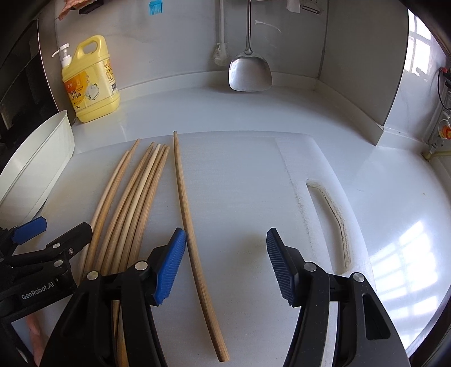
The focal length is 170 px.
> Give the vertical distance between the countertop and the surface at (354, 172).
It's 0.000 meters up.
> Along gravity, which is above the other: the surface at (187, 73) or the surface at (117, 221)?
The surface at (187, 73) is higher.
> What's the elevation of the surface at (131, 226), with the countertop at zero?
Its height is 0.016 meters.
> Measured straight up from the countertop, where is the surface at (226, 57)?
It's 0.076 meters up.
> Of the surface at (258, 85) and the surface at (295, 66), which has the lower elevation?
The surface at (258, 85) is lower.
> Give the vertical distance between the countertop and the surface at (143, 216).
Its height is 0.016 meters.
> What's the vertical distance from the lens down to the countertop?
The camera is at 0.133 meters.
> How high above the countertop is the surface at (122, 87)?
It's 0.038 meters up.
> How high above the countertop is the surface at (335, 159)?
Its height is 0.000 meters.
